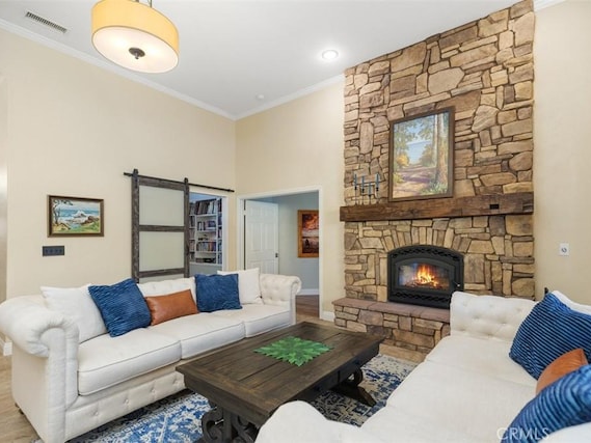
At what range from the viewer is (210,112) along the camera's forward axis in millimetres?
5661

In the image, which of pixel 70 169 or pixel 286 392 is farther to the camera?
pixel 70 169

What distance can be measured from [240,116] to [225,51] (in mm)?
2082

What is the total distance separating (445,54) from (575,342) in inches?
137

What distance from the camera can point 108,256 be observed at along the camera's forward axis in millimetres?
4205

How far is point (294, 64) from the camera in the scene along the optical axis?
4.33 meters

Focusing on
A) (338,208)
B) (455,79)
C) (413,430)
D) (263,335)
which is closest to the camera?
(413,430)

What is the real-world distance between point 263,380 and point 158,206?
382cm

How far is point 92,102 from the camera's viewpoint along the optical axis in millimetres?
4105

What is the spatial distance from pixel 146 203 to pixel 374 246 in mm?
3403

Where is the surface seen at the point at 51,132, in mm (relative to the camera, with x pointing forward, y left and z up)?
(3731, 2921, 1069)

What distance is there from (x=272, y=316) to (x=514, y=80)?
3.62 m

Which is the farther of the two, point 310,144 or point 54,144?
point 310,144

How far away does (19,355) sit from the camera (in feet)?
7.08

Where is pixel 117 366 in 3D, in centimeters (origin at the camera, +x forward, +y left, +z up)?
(203, 116, -95)

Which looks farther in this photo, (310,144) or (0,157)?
(310,144)

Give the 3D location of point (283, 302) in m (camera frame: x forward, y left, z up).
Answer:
(3.67, 0.15, -0.96)

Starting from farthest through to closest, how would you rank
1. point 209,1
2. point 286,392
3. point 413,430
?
point 209,1 > point 286,392 > point 413,430

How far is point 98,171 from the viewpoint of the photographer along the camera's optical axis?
13.6 feet

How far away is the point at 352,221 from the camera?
435 centimetres

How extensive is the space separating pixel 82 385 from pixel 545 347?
105 inches

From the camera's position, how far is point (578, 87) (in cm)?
302

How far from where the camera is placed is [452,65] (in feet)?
12.1
